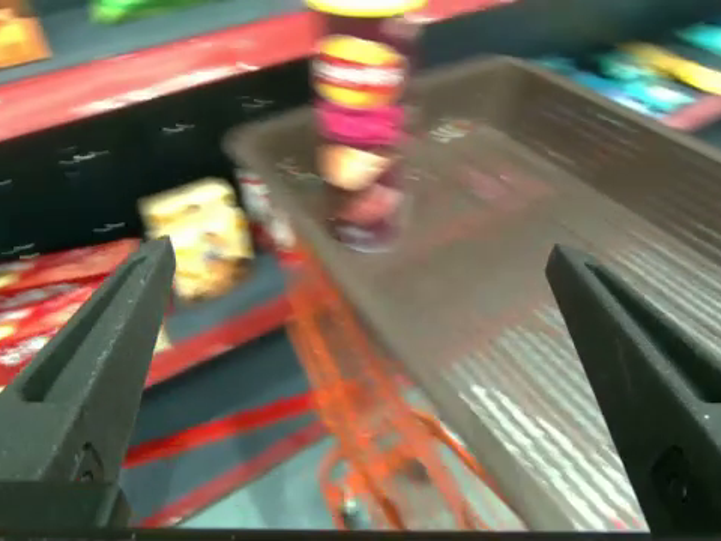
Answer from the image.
How far from the camera would you say the point at [116, 89] is in millimeters? Leave out the unit. -> 402
Depth reading at the point at [111, 414] in millimeters? Leave out the unit. -> 83
Of the point at [482, 253] and the point at [640, 33], which is a longer way from the camera? -> point at [640, 33]
how far the point at [116, 89] from the point at [111, 414]
Give it in millimeters. Leave out the unit. -> 399
The point at [236, 480] — depth in millimeters? Leave out the unit. -> 992
Could you check which is nearer to the camera, the point at [493, 388] or the point at [196, 23]? -> point at [493, 388]
Estimate, in the real 3D scene, the distance from the point at [493, 388] to the point at [482, 253]. Give it in millimeters. Leave out the unit. -> 133
The point at [196, 23] to the point at [640, 33], how far in millimeters? Leave out the unit. -> 1266
